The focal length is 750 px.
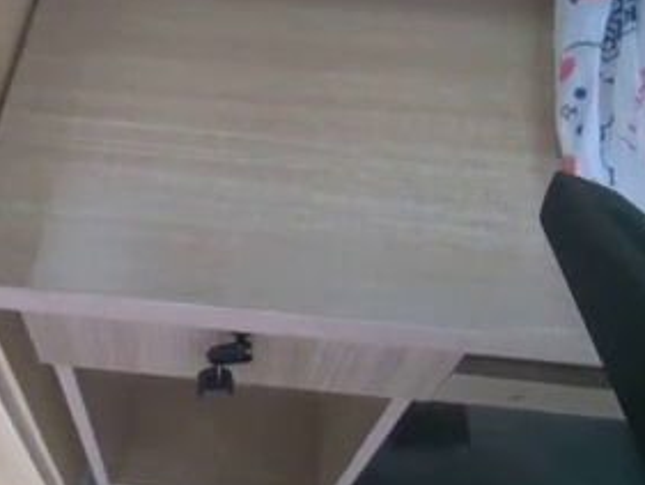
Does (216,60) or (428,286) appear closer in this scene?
(428,286)

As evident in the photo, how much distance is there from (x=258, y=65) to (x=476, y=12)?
0.590 ft

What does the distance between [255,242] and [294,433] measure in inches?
23.93

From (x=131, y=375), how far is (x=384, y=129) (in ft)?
1.998

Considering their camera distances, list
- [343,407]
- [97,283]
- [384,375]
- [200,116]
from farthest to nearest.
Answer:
[343,407]
[384,375]
[200,116]
[97,283]

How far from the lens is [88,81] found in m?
0.504

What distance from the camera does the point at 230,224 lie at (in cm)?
46.2

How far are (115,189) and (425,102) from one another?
0.223 meters

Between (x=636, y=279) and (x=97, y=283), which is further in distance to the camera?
(x=97, y=283)

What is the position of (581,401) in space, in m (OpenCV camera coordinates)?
(0.178, 0.112, 0.585)

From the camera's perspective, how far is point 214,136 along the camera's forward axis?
1.629ft

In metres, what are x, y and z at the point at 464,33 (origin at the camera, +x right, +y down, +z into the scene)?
(0.101, -0.154, 0.592)

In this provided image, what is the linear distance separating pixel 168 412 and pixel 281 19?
1.961 feet

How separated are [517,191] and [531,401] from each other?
6.50 inches

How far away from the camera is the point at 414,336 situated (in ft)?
1.492

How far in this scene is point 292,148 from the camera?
50.3 centimetres

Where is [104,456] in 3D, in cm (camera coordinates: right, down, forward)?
(-24.2, 23.8, 81.9)

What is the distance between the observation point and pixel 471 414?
47.44 inches

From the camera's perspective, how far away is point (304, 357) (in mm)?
514

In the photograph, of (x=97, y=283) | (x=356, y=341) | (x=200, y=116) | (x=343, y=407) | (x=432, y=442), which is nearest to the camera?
(x=97, y=283)

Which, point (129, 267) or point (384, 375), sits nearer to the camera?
point (129, 267)

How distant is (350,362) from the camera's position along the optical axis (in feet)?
1.717

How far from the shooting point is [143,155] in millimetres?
479
